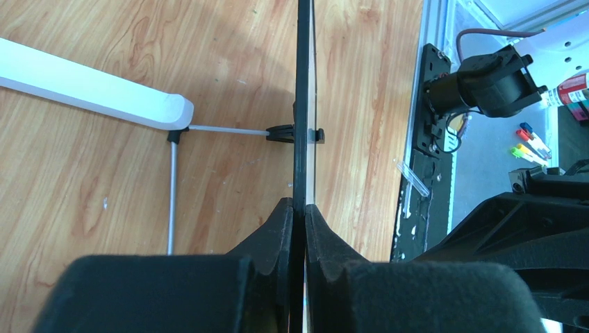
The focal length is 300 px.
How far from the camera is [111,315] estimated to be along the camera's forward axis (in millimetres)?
29

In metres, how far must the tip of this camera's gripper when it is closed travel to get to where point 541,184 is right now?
0.154

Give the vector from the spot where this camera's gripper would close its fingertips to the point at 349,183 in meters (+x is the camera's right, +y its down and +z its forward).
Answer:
(0.067, 0.000, 0.249)

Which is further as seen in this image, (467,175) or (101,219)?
(467,175)

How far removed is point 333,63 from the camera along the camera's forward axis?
406mm

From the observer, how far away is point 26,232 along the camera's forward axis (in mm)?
223

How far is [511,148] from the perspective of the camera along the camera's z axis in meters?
0.658

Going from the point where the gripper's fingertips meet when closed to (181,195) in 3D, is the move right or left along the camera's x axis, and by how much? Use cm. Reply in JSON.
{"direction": "left", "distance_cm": 11.1}

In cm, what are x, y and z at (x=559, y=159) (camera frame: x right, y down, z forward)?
(69.8, -2.8, 79.5)

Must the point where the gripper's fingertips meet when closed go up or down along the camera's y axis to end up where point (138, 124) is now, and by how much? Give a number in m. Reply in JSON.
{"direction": "up", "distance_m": 0.060}

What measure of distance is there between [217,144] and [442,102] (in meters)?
0.362

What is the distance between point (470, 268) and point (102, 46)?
325mm

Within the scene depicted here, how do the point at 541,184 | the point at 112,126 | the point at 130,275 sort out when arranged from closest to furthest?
1. the point at 130,275
2. the point at 541,184
3. the point at 112,126

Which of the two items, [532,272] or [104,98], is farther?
[104,98]

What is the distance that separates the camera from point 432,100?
48.5 cm

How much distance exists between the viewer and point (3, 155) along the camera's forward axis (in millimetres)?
221

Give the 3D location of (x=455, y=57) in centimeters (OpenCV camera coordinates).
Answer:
(30.3, -21.9, 57.9)

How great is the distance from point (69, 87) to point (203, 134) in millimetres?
112

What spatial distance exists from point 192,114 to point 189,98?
0.023 meters

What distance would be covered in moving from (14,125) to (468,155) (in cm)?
63.1

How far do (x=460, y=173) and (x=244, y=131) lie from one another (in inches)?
16.22

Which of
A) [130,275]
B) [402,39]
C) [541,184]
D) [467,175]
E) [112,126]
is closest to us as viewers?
[130,275]

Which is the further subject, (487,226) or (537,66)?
(537,66)

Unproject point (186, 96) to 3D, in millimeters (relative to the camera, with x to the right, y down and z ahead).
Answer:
(-113, -73, 297)

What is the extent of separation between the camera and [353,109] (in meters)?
0.416

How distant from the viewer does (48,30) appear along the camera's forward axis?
24.4 cm

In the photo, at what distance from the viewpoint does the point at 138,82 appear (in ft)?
0.903
